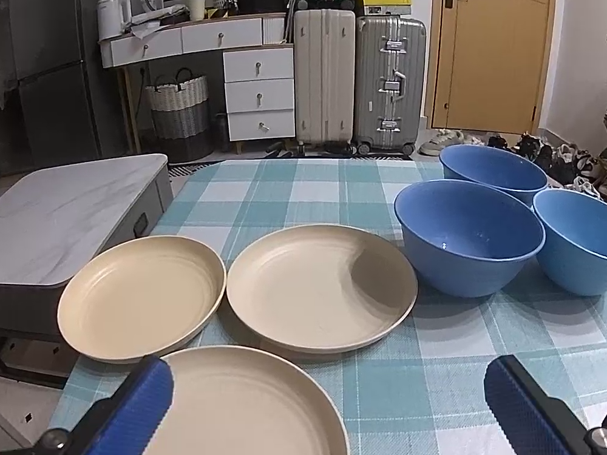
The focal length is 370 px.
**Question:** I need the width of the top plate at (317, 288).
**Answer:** 194 mm

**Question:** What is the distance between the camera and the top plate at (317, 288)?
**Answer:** 404 mm

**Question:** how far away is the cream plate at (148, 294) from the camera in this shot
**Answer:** 385 mm

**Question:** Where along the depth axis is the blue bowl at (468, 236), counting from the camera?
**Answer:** 448 mm

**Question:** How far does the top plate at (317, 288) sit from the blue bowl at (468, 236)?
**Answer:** 203 mm

